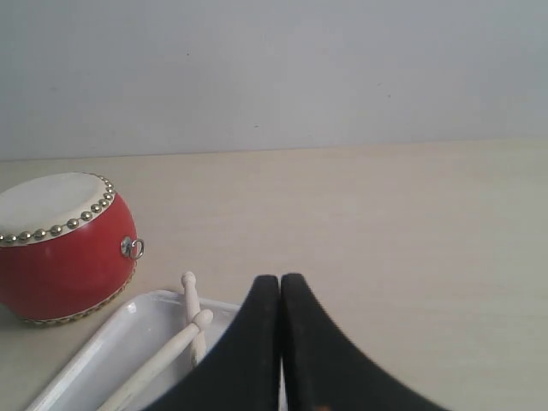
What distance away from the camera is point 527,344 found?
326 mm

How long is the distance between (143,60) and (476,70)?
471mm

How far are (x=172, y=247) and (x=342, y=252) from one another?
7.42 inches

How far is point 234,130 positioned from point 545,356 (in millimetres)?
492

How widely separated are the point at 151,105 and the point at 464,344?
53.3 cm

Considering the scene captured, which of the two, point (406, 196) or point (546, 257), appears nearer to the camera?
point (546, 257)

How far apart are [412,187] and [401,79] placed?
16.2cm

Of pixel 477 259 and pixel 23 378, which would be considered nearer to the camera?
pixel 23 378

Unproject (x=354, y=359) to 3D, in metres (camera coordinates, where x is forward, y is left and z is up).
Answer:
(0.076, -0.015, -0.030)

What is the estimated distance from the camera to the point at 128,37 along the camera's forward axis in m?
0.606

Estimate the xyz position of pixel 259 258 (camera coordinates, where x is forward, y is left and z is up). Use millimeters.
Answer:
(444, 14, -73)

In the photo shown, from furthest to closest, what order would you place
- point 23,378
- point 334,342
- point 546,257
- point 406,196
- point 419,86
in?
point 419,86, point 406,196, point 546,257, point 23,378, point 334,342

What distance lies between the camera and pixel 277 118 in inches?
25.65

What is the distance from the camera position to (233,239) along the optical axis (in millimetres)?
480

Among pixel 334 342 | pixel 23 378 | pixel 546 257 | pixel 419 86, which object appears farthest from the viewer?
pixel 419 86

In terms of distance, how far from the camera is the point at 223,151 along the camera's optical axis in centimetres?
69.3

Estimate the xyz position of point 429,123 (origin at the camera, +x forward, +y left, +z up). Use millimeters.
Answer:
(632, -233, 97)

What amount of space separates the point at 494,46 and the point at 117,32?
1.694 feet

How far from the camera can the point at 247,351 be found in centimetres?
7.8

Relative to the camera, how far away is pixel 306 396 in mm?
63

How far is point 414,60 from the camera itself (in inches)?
23.04

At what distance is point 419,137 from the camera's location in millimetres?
645

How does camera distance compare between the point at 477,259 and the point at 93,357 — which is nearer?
the point at 93,357
